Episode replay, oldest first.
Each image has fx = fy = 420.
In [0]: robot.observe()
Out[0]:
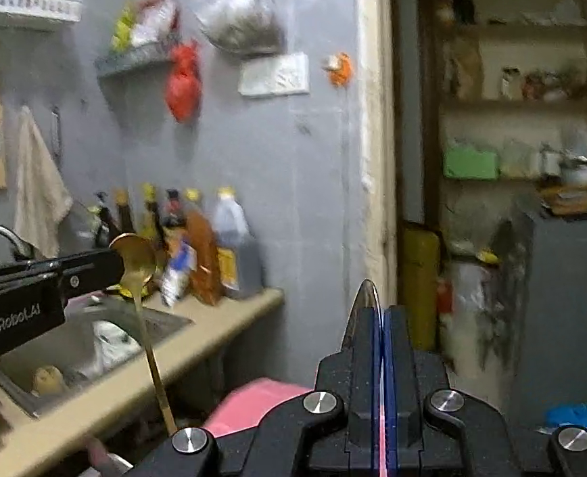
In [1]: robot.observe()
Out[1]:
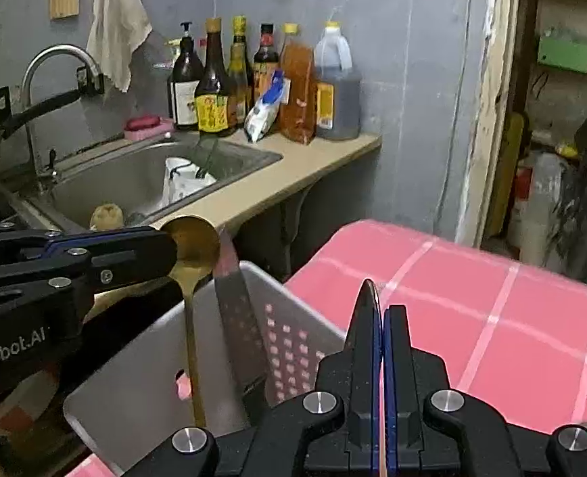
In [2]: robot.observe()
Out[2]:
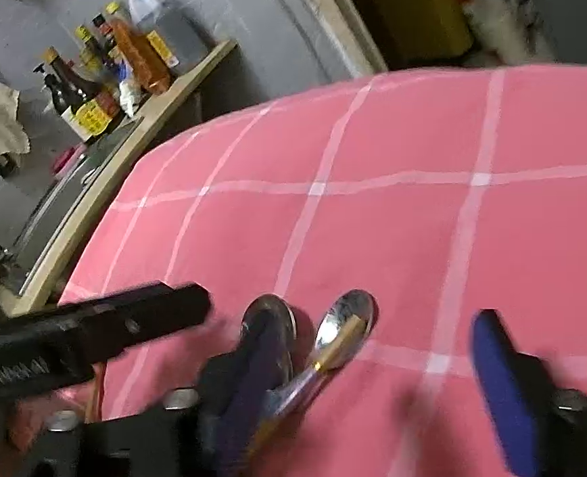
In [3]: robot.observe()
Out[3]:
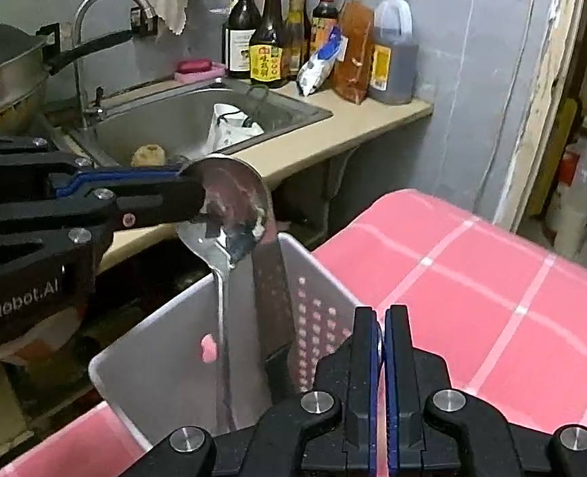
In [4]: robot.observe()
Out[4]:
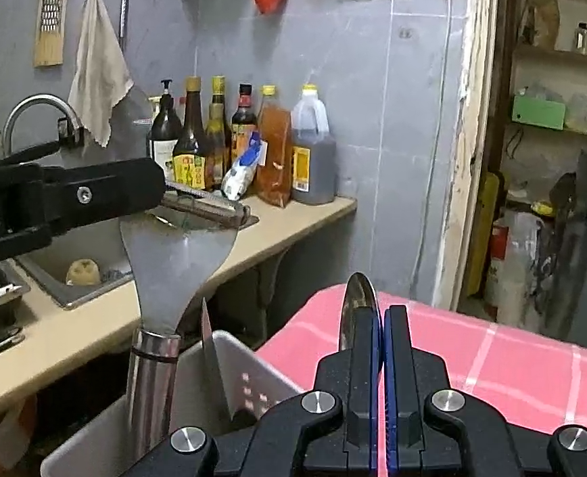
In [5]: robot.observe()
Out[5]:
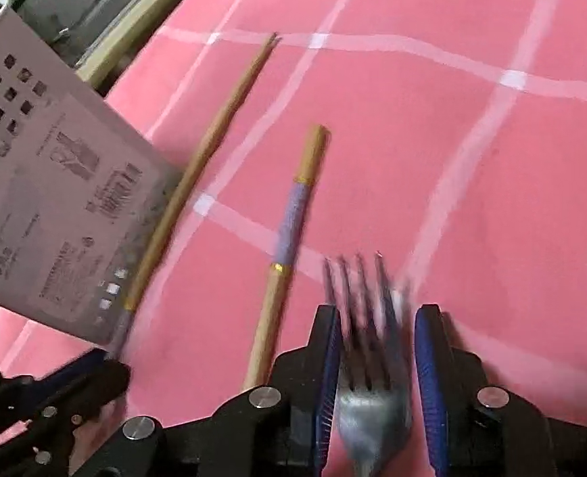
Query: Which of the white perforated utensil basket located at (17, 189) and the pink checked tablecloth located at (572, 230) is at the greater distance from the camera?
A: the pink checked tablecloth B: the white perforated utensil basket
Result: B: the white perforated utensil basket
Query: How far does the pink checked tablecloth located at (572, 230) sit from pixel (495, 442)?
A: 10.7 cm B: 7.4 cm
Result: B: 7.4 cm
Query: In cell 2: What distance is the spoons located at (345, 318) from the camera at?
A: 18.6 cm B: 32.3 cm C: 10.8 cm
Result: A: 18.6 cm
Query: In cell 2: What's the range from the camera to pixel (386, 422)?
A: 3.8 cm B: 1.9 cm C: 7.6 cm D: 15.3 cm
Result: D: 15.3 cm
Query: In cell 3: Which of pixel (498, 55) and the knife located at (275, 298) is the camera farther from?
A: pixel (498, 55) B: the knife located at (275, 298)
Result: A: pixel (498, 55)
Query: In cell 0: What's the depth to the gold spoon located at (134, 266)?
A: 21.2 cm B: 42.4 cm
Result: A: 21.2 cm
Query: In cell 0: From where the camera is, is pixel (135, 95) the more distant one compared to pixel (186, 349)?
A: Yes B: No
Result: A: Yes
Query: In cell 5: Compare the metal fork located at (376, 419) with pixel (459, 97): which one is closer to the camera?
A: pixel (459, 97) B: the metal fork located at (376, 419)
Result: B: the metal fork located at (376, 419)
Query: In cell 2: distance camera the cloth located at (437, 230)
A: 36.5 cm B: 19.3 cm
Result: B: 19.3 cm
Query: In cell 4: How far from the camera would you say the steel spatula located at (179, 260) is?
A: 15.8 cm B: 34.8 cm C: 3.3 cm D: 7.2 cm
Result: A: 15.8 cm
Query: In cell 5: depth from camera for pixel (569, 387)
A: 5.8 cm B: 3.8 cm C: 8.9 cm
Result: C: 8.9 cm
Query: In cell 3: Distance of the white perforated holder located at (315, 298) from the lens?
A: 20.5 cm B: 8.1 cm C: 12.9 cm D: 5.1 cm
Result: A: 20.5 cm
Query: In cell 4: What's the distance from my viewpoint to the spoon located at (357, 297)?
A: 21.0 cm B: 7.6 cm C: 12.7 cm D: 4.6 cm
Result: C: 12.7 cm
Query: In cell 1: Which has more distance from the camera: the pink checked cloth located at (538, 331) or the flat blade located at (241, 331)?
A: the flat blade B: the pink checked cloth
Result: B: the pink checked cloth
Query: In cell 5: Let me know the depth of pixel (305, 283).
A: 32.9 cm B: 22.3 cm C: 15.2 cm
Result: C: 15.2 cm
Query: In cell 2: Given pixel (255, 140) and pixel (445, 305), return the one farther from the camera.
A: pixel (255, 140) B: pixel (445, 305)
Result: A: pixel (255, 140)
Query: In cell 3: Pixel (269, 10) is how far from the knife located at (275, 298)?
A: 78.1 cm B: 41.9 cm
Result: A: 78.1 cm
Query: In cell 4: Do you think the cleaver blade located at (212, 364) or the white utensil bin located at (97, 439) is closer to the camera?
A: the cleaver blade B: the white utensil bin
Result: B: the white utensil bin
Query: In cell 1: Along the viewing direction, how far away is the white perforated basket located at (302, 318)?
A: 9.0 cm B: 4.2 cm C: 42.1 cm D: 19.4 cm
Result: D: 19.4 cm
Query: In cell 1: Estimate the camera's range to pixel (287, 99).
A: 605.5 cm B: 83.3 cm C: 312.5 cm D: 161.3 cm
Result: B: 83.3 cm
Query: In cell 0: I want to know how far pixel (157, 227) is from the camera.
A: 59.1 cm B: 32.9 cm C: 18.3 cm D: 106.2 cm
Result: D: 106.2 cm
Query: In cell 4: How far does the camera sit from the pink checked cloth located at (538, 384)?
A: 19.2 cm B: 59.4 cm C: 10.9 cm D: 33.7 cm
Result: D: 33.7 cm
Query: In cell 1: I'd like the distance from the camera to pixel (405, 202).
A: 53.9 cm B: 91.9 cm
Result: B: 91.9 cm
